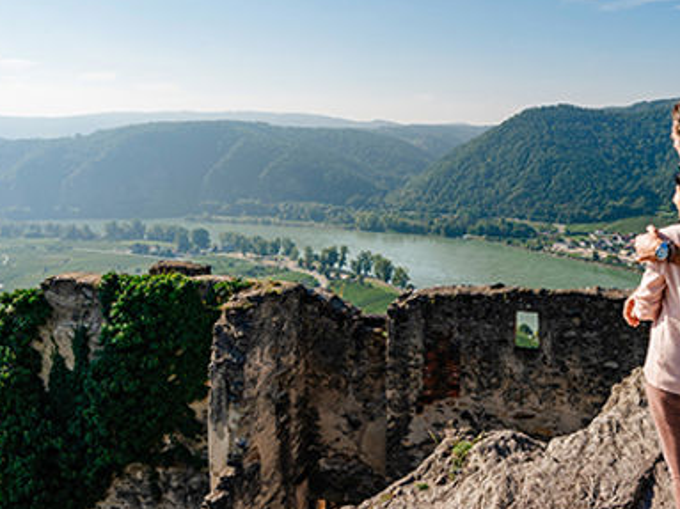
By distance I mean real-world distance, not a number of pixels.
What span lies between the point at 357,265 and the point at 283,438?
6854cm

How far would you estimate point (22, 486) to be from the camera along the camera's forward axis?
946cm

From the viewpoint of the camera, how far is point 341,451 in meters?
8.82

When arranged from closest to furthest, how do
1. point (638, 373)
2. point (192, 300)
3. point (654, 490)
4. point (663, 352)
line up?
point (663, 352), point (654, 490), point (638, 373), point (192, 300)

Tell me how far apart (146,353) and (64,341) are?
1386mm

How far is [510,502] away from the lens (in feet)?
11.8

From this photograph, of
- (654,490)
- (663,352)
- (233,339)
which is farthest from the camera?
(233,339)

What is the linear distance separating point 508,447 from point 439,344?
349 centimetres

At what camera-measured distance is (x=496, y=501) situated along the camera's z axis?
362 centimetres

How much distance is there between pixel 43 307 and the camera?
952 centimetres

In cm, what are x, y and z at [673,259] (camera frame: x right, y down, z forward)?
(141, 2, 243)

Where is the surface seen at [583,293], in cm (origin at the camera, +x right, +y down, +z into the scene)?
(297, 48, 716)

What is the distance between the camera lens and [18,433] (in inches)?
378

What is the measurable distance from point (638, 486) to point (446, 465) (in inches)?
61.6

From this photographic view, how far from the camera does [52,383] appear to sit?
378 inches

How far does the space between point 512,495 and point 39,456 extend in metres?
8.02

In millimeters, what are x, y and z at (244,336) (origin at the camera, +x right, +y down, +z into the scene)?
(-1095, 967, 7496)

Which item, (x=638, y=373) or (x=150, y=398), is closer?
(x=638, y=373)

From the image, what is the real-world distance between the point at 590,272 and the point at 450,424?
61844 millimetres

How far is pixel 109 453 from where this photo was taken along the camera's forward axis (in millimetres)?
9175

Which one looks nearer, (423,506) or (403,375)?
(423,506)

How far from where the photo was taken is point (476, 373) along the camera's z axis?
788cm

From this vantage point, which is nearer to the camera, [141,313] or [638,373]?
[638,373]
